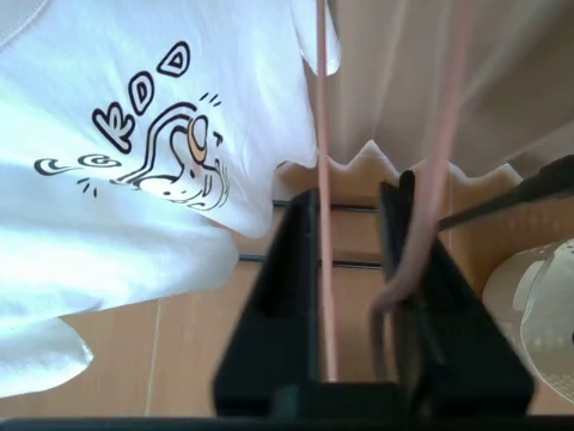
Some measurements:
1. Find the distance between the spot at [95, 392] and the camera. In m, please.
1.134 meters
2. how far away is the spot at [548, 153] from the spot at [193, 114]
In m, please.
0.899 meters
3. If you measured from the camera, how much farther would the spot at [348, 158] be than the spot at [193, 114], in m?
0.667 meters
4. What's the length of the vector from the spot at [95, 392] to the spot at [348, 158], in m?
0.960 meters
